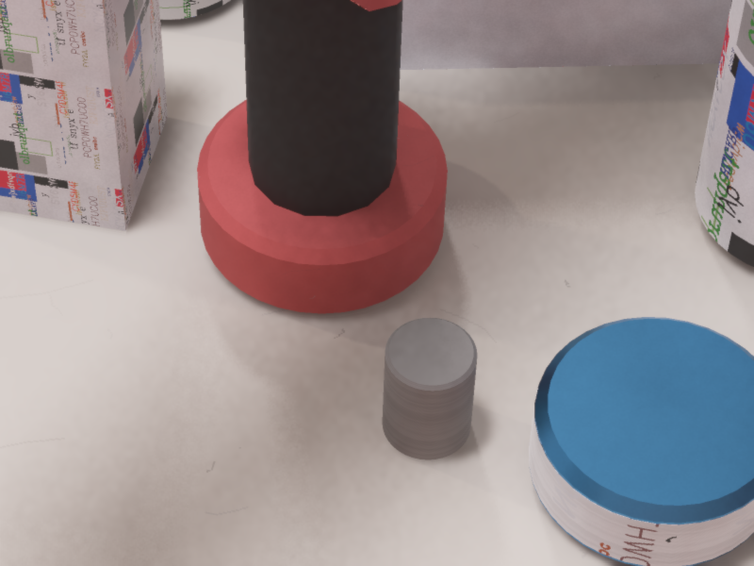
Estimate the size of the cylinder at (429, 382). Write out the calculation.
Real span: about 5.0 cm
Edges: (426, 459), (432, 318)
Span in pixels = sqrt((432 - 426)^2 + (459 - 318)^2) = 141 px
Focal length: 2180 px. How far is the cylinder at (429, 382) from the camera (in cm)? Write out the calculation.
Distance from the camera = focal length * real span / span in pixels = 2180 * 5.0 / 141 = 77.3 cm
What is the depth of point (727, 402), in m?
0.727
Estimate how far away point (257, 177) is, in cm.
77.9
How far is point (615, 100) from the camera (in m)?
0.865
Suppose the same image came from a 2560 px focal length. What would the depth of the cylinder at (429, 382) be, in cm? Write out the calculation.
Distance from the camera = focal length * real span / span in pixels = 2560 * 5.0 / 141 = 90.8 cm
